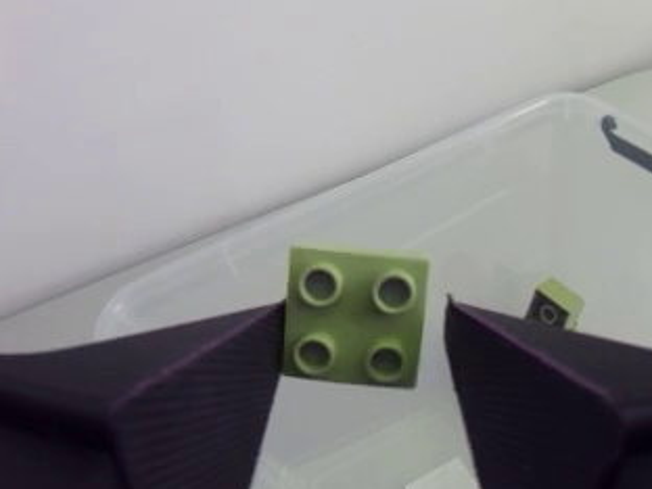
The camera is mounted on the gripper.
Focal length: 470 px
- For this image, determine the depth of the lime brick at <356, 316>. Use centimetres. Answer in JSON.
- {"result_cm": 10.2}
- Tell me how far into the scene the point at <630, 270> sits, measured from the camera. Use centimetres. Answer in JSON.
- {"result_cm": 24.3}
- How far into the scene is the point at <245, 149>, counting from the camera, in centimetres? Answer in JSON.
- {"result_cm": 49.5}
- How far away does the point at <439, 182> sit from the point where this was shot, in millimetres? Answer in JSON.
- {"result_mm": 231}
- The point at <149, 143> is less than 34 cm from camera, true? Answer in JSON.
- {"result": false}
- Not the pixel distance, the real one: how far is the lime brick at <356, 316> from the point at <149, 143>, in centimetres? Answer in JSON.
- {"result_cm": 41.9}
